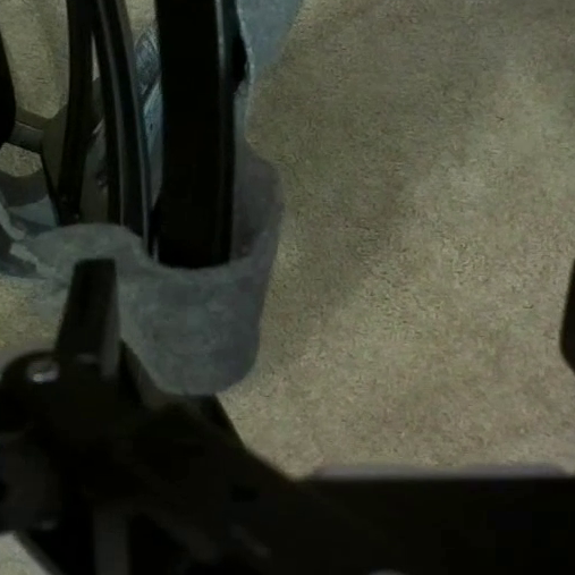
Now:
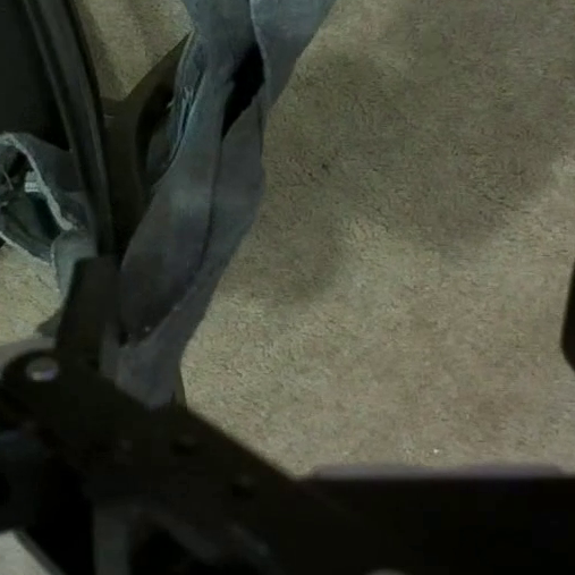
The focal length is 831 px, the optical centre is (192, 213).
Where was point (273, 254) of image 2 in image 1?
hidden
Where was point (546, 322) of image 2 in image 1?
[412, 399]
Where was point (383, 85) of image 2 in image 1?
[286, 150]
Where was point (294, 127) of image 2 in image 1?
hidden
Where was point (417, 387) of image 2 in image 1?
[285, 455]
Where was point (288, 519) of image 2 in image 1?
on the gripper
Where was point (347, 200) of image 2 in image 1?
hidden
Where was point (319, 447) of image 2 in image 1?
hidden
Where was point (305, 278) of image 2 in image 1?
hidden
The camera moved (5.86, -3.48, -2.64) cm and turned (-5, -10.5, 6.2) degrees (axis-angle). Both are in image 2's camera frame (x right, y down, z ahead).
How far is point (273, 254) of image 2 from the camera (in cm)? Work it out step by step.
Same point in image 1: hidden, so can't triangulate
Estimated depth ~ 117.9 cm
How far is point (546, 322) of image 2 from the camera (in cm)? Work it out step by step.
Same point in image 1: (412, 399)
Lens distortion: small
Corrected for the turn = (412, 399) rotated by (5, 10.5, -6.2) degrees = (597, 300)
Shift in x = 597 - 546 = 51 px
Pixels from centre = 597 - 192 = 405 px
Depth = (focal length * move right - pixels from centre * move ahead) / shift = (831 * 5.86 - 405 * (-2.64)) / 51 = (4869.66 - (-1069.2)) / 51 = 5938.86 / 51 = 116.4 cm
